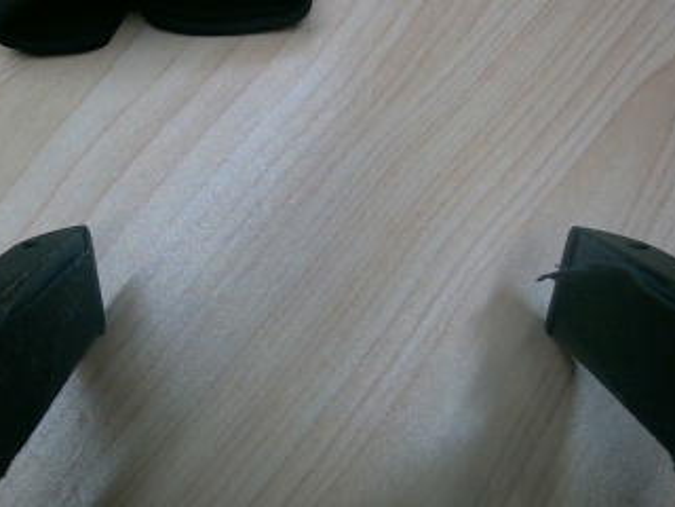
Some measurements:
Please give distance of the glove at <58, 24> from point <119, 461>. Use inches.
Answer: 4.3
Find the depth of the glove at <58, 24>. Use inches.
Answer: 4.4
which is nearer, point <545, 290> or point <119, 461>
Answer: point <119, 461>
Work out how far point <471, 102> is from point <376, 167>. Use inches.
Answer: 1.3
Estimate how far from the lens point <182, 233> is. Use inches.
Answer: 3.9
